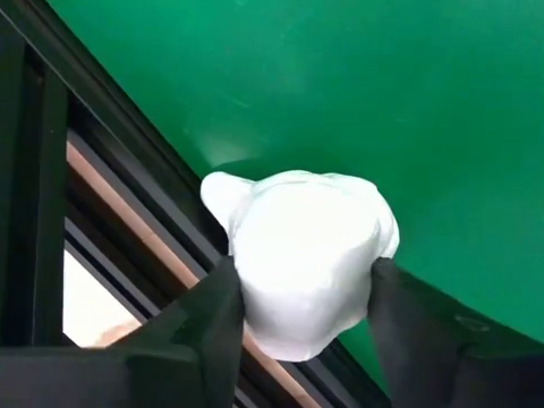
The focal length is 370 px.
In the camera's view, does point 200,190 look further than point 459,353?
Yes

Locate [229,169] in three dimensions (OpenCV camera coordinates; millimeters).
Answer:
(-16, -13, 140)

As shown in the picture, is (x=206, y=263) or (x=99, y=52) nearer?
(x=99, y=52)

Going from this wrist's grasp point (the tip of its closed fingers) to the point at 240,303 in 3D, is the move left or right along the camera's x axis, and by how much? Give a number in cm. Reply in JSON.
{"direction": "left", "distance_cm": 1.8}

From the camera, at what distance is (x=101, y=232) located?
163 millimetres

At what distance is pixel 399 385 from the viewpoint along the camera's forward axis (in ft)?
0.267

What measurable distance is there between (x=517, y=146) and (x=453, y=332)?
6.9 cm

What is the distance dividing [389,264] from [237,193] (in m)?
0.056

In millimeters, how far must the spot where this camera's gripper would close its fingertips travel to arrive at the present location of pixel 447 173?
54

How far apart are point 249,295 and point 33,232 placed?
2.70 inches

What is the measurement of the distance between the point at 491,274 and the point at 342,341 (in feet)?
0.232

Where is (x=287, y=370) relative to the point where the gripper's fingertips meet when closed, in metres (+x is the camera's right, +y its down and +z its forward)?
(-0.003, 0.058, 0.061)

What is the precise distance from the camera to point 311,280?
90 millimetres

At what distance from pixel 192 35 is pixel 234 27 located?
0.049 ft

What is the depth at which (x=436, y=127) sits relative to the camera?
108 millimetres

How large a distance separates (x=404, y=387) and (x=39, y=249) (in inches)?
4.10

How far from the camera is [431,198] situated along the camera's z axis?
0.121m

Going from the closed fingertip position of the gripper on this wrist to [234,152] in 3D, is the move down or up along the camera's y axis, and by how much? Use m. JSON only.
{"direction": "up", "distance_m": 0.039}

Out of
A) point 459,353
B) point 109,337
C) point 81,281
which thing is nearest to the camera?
point 459,353

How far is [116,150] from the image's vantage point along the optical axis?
13.6cm

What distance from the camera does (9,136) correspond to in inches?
4.43

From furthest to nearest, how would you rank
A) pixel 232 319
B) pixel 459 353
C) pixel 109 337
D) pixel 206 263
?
pixel 109 337
pixel 206 263
pixel 232 319
pixel 459 353

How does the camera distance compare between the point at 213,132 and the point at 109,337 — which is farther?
the point at 109,337

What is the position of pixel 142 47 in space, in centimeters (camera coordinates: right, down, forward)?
(-4.4, -5.4, 12.5)

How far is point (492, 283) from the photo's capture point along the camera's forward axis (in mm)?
131

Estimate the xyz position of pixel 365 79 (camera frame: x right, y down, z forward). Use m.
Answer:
(0.027, -0.036, 0.107)

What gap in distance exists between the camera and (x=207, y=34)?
11.5cm
